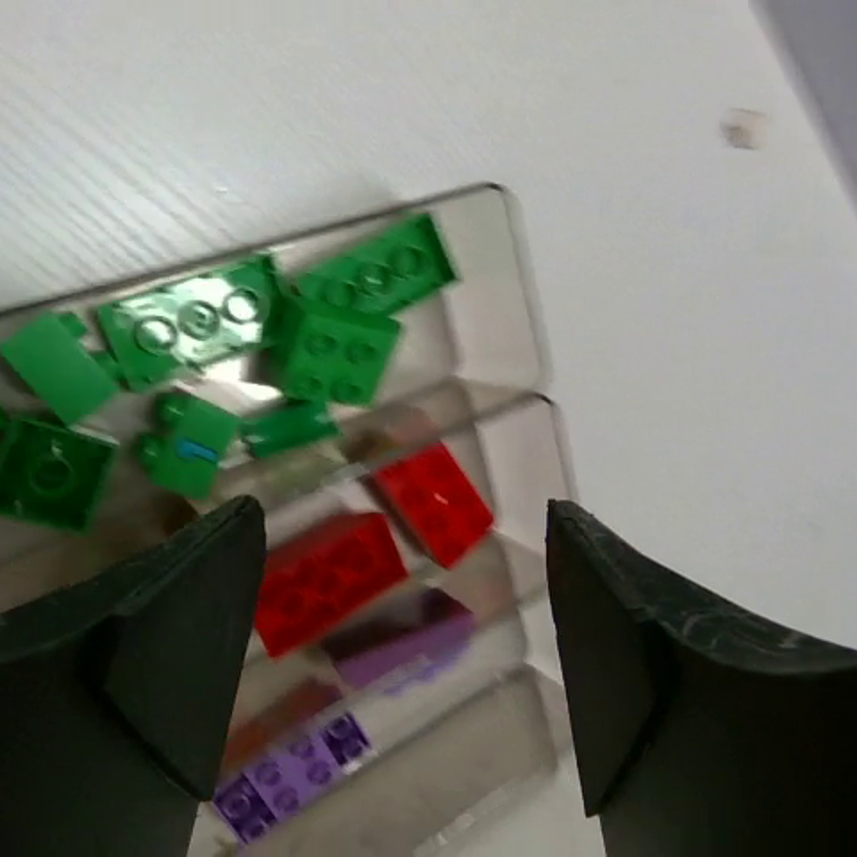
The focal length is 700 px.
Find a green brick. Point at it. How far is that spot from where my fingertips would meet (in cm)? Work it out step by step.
Where the fingertips would meet: at (402, 514), depth ≈ 14.9 cm
Green brick: at (50, 481), depth ≈ 22.0 cm
Forward = object depth - fingertip depth = 22.0 - 14.9 = 7.1 cm
Right of the fingertips ≈ -11.4 cm
Down from the fingertips ≈ -0.2 cm
Straight-line distance = √(forward² + right² + down²) = √(7.1² + (-11.4)² + (-0.2)²) = 13.4 cm
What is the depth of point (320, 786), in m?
0.289
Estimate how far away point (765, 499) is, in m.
0.437
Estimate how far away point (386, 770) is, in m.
0.326
